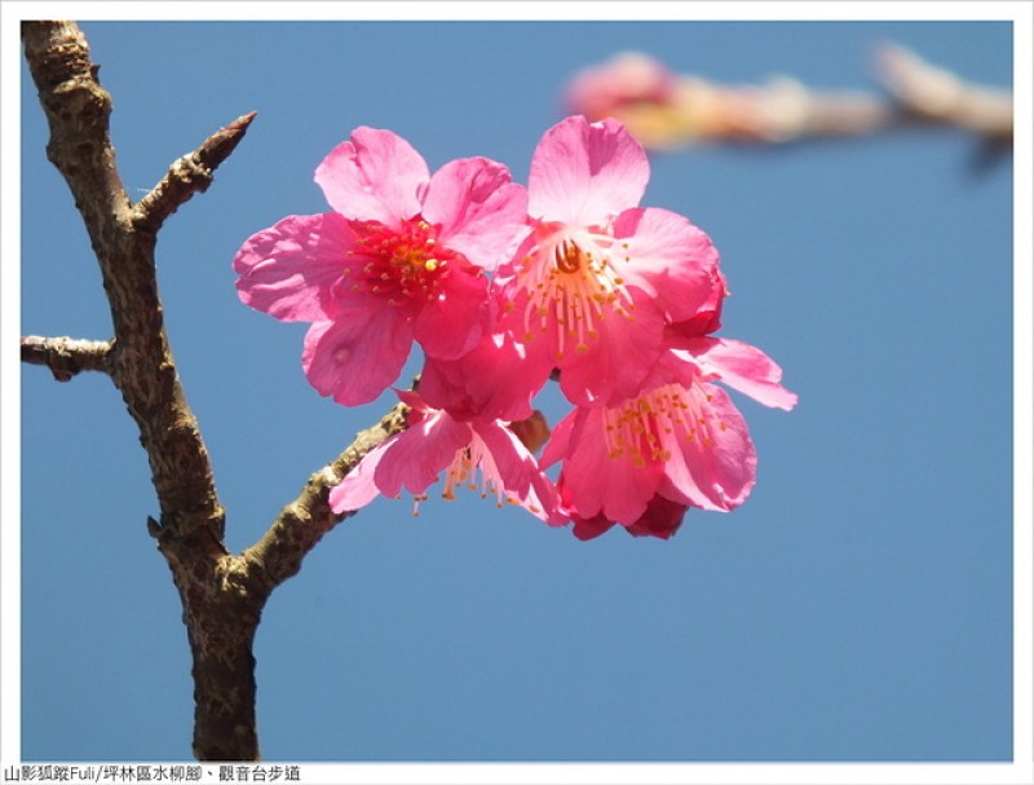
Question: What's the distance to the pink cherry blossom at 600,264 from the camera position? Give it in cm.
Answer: 16.8

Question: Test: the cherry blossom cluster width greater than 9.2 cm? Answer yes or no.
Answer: no

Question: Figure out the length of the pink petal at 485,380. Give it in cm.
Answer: 1.2

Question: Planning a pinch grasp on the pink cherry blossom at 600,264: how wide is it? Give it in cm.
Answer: 2.7

